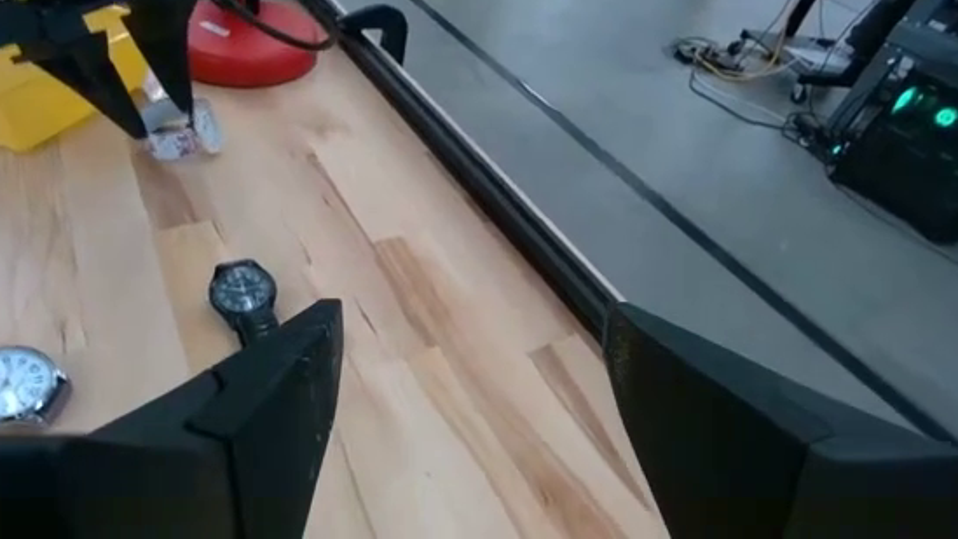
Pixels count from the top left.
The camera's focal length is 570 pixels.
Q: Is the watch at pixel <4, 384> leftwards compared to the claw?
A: Yep.
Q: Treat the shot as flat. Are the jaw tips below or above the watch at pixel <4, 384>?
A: Above.
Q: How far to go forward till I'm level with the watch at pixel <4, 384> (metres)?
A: 0.120
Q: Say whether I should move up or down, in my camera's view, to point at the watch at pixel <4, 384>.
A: down
